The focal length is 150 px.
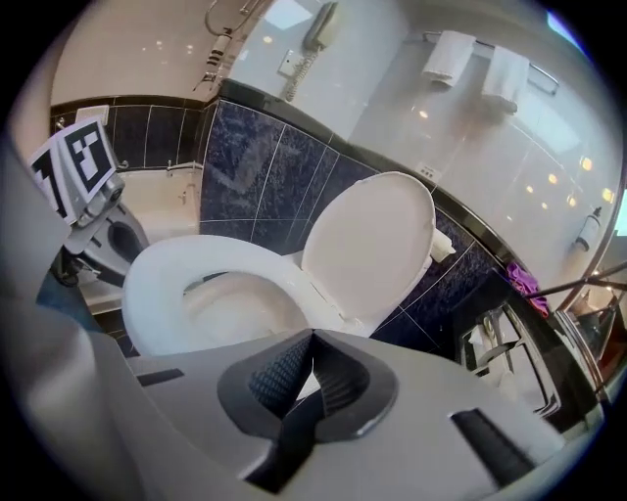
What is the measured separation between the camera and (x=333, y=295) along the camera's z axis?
47.1 cm

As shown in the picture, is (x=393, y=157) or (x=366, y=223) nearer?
(x=366, y=223)

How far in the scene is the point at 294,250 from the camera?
1014 mm

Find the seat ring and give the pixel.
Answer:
[158, 285]

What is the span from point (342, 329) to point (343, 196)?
417 mm

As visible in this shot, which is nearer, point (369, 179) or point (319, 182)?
point (369, 179)

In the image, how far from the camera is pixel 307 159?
0.58 meters

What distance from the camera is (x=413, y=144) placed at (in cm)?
43.3

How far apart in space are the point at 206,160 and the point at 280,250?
640 mm

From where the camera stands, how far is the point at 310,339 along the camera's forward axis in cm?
9.9

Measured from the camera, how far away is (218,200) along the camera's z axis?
0.46m

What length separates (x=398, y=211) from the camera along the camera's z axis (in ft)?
1.22

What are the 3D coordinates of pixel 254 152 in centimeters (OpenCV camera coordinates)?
(-20.5, -35.2, 42.5)

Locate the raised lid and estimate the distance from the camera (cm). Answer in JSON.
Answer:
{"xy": [372, 246], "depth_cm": 41.1}

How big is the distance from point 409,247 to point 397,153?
1.398ft

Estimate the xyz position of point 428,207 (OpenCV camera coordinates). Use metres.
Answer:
(0.294, -0.122, 0.317)

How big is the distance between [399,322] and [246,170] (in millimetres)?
887

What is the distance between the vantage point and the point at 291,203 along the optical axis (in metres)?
0.70

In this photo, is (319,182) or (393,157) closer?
(393,157)
